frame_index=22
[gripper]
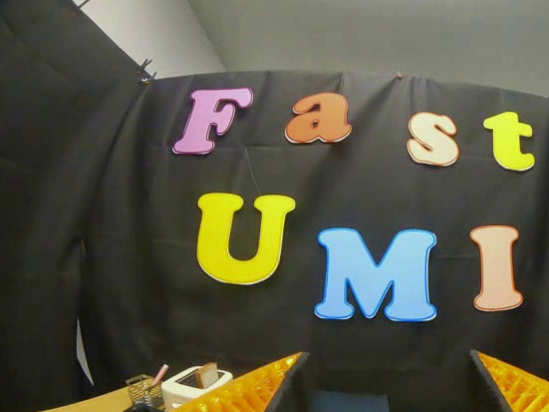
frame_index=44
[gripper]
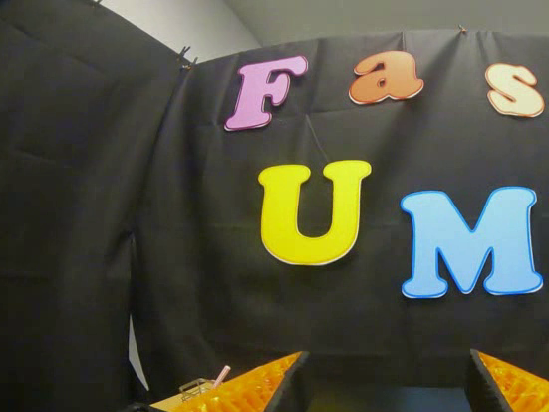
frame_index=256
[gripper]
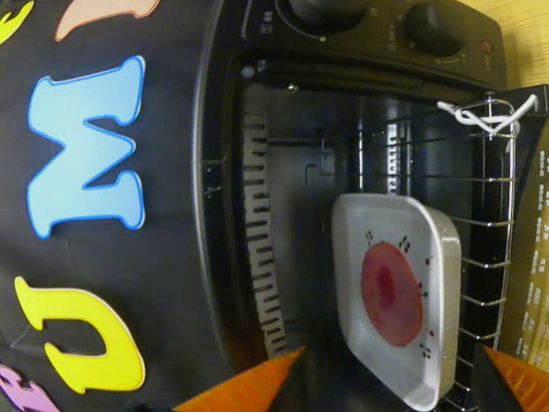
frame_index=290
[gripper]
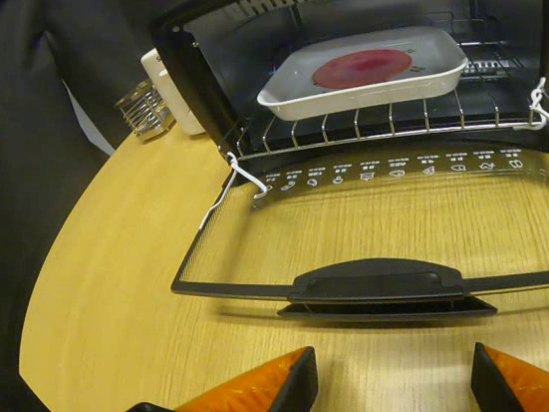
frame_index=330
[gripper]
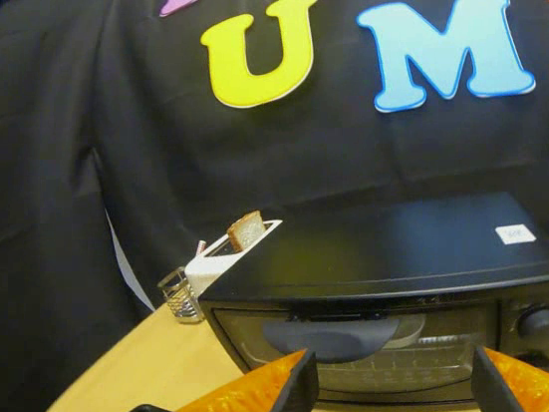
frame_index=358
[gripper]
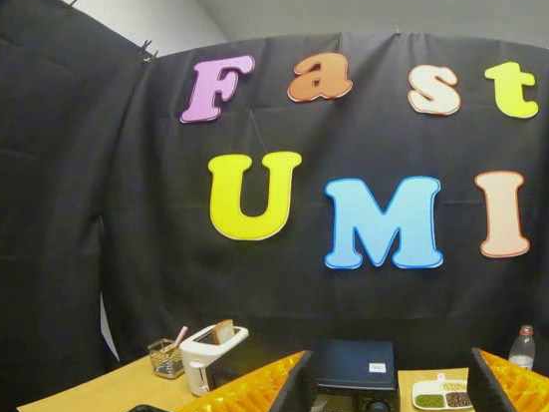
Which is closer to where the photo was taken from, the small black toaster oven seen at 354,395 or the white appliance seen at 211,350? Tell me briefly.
The small black toaster oven.

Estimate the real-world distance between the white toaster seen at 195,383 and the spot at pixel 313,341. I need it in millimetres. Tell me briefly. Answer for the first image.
About 371 mm.

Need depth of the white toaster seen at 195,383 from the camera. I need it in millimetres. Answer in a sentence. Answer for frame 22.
I'd estimate 688 mm.

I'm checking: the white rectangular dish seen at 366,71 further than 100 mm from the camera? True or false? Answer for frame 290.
true

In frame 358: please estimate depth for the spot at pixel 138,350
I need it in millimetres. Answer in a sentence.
I'd estimate 1103 mm.

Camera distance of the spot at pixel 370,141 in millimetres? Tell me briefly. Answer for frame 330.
Approximately 694 mm.

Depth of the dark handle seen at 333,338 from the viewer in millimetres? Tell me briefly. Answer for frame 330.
Maybe 210 mm.

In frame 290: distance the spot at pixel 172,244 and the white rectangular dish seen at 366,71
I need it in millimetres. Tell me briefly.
Estimated: 240 mm.

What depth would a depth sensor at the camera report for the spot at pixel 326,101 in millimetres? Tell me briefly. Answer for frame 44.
About 984 mm.

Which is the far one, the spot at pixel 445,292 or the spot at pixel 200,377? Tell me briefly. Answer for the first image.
the spot at pixel 445,292

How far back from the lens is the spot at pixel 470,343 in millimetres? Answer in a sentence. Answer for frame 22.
That's 737 mm.

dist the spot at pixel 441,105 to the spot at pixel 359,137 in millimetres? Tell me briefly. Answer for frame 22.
Roughly 368 mm in a straight line.

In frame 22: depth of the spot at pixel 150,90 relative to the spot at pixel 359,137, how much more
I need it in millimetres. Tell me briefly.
by 327 mm

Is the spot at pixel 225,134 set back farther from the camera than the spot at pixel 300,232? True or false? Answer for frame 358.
true

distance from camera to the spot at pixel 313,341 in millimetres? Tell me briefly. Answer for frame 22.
860 mm, roughly.

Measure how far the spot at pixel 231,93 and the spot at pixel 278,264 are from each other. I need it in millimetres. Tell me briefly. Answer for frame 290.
roughly 158 mm

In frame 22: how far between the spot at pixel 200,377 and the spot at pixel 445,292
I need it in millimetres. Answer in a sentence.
They're about 727 mm apart.

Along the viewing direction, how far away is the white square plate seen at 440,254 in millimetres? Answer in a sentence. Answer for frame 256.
The depth is 135 mm.

